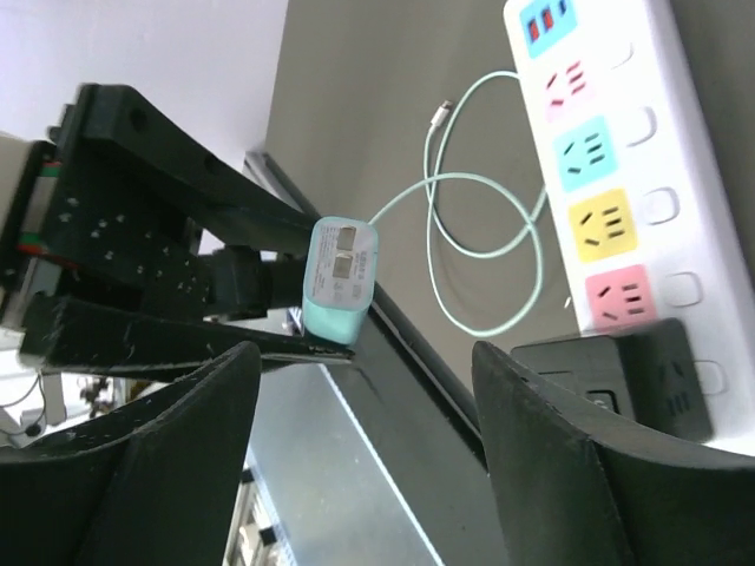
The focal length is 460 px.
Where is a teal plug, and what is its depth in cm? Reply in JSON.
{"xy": [342, 260], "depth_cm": 18.3}
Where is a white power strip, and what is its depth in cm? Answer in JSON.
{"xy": [649, 242], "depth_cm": 22.8}
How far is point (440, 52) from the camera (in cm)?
38.1
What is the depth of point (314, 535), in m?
0.65
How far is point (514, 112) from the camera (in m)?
0.33
